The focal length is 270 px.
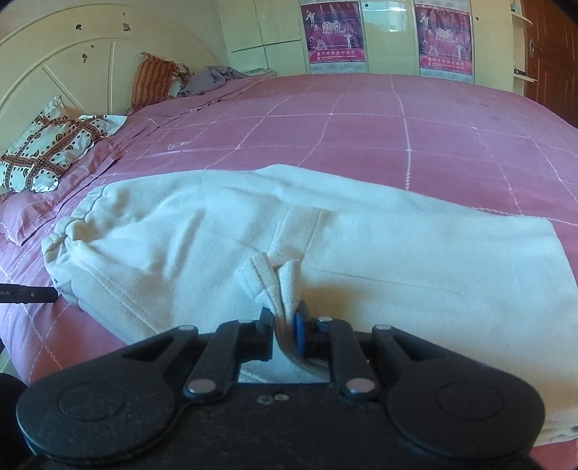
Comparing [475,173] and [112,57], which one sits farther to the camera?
[112,57]

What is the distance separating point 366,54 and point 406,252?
1838 mm

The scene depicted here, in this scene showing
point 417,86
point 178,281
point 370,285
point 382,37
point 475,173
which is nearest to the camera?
point 370,285

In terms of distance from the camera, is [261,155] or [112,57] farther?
[112,57]

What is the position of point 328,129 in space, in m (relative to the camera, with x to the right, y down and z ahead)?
(0.080, -0.216, 0.462)

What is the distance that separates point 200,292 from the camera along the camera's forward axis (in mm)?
212

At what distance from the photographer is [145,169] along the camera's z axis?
1.645 ft

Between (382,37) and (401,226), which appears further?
(382,37)

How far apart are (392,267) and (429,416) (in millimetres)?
163

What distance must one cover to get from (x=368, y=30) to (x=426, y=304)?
1.902 metres

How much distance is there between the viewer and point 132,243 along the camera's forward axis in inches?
10.73

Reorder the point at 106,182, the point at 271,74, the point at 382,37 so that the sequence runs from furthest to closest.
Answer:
1. the point at 271,74
2. the point at 382,37
3. the point at 106,182

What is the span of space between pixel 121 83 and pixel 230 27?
1145 millimetres

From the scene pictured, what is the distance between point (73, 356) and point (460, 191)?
44.9 cm

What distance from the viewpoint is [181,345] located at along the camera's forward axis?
2.96 inches

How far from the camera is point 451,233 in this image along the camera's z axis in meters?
0.208

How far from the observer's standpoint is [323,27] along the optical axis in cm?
136.5

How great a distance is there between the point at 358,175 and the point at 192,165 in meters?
0.299

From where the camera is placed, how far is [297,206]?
27.4cm

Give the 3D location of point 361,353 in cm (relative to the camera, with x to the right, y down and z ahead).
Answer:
(2.3, 3.2, 7.3)

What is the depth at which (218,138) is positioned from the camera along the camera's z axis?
539mm

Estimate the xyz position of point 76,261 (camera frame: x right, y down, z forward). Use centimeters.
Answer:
(-22.9, 1.6, 23.0)

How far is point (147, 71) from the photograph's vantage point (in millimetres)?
921
